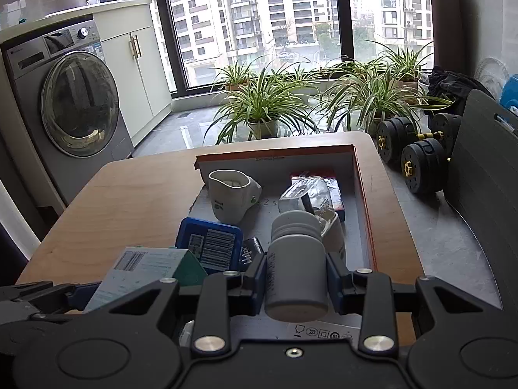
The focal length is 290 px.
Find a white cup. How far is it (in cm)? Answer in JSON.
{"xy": [233, 191], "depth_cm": 31.9}
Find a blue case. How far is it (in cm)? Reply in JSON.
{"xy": [214, 243], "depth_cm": 24.5}
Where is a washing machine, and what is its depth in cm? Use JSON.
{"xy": [63, 84], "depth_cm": 87.8}
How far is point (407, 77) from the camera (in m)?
1.441
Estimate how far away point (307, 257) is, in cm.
12.8
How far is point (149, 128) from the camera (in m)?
1.693
